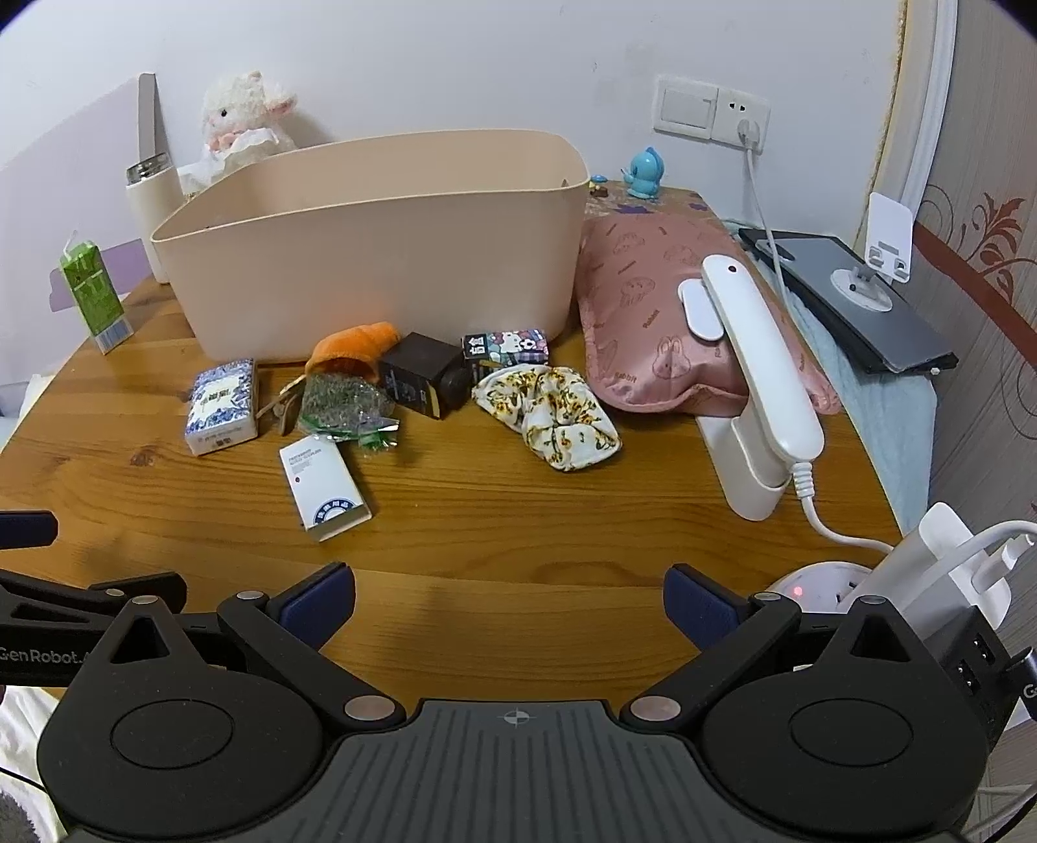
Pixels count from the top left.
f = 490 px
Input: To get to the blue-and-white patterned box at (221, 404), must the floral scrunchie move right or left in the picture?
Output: Left
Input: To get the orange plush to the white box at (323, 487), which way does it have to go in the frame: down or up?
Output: Down
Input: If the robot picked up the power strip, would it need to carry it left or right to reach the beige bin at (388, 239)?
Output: Left
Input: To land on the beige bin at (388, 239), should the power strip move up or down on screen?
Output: Up
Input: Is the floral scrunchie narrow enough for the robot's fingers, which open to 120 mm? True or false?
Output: True
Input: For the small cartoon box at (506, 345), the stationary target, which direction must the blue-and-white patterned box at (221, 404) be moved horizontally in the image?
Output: Right
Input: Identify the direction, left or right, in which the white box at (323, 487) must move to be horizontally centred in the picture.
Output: Right
